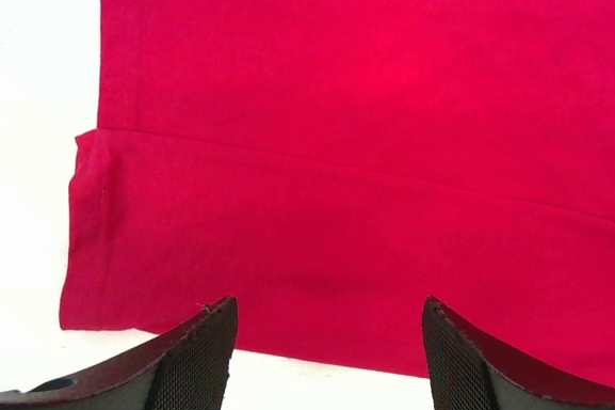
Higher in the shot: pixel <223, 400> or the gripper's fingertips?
The gripper's fingertips.
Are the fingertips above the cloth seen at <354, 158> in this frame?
No.
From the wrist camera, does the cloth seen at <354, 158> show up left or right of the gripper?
Right.
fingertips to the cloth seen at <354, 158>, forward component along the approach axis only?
Around 4.8 inches.
